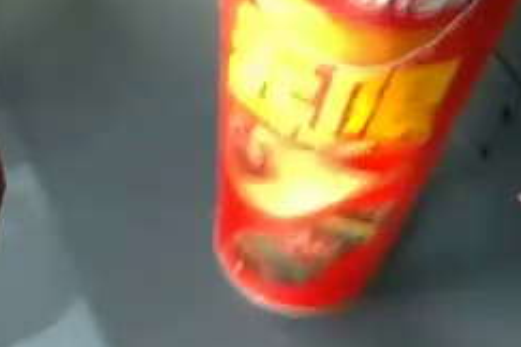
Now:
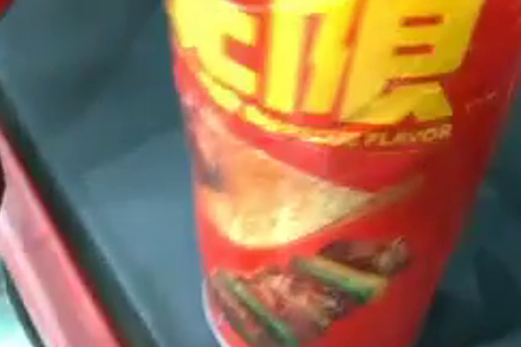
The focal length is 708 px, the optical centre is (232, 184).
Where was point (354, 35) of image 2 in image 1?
moved
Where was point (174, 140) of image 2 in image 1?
out of view
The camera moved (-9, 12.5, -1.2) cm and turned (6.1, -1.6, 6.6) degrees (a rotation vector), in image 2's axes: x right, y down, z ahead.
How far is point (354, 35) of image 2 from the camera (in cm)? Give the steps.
In image 1: it moved, so can't triangulate
Depth ≈ 9.2 cm
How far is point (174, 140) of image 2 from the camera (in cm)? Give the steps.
In image 1: out of view, so can't triangulate
Depth ≈ 26.4 cm
